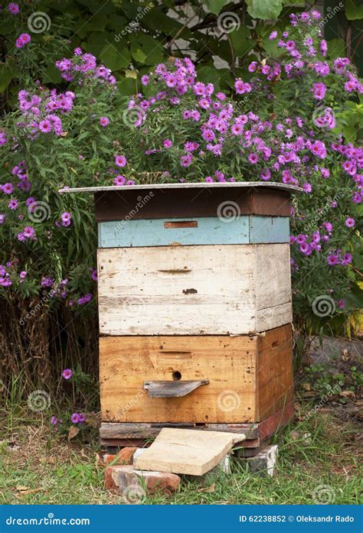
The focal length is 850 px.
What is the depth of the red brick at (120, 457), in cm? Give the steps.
Edges: (103, 457), (133, 456)
Physical size ≈ 12.3 cm
Apparent size = √((133 − 103)² + (457 − 456)²) = 30 px
Depth = focal length × physical size / apparent size = 850 × 12.3 / 30 = 348.5 cm
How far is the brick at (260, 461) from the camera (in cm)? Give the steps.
Edges: (270, 445), (270, 477)
Physical size ≈ 13.0 cm
Apparent size = 477 − 445 = 32 px
Depth = focal length × physical size / apparent size = 850 × 13.0 / 32 = 345.3 cm
